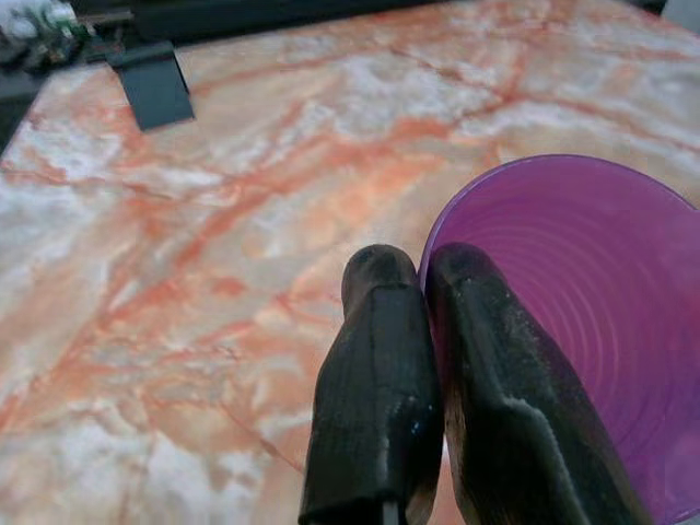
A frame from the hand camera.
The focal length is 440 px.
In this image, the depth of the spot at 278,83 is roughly 57 cm.
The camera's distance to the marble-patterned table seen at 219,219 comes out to 39 cm.
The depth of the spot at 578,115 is 46 cm.
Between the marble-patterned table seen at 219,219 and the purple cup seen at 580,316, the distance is 32 cm.
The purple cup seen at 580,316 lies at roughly 13 cm from the camera.
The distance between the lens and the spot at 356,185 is 41 cm.
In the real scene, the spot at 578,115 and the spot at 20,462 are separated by 56 cm, point to point.
